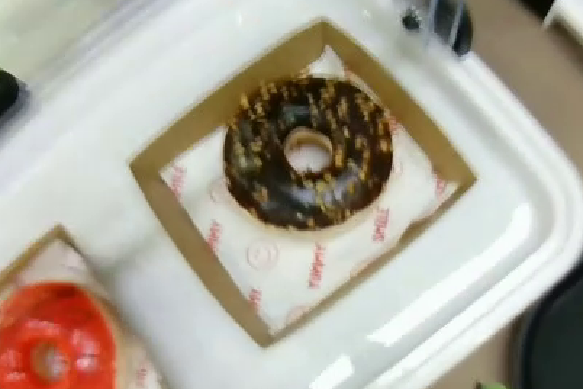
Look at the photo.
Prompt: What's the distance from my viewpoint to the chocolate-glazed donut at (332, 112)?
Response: Approx. 27.2 centimeters.

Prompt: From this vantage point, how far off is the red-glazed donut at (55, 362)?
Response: Approx. 28.4 centimeters.

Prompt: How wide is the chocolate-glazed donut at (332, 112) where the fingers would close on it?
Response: Approx. 8.9 centimeters.

